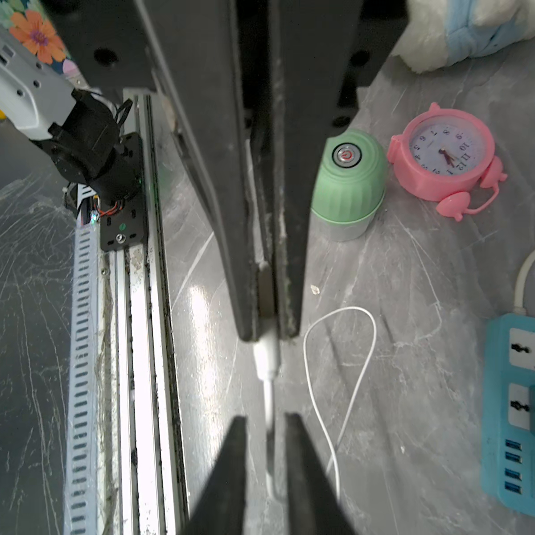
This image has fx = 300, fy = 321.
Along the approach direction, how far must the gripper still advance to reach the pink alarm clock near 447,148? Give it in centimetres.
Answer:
About 33.1 cm, forward only.
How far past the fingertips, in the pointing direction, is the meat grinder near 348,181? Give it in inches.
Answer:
9.2 in or so.
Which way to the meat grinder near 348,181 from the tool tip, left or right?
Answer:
Going by the photo, right.
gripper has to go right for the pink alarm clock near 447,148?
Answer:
Yep
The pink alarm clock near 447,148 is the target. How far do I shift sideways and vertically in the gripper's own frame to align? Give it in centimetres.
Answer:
Go 23.3 cm to the right and 3.7 cm up.
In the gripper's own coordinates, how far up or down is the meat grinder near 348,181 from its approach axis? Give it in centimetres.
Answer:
In the gripper frame, the vertical correction needed to align with the meat grinder near 348,181 is 2.1 cm up.
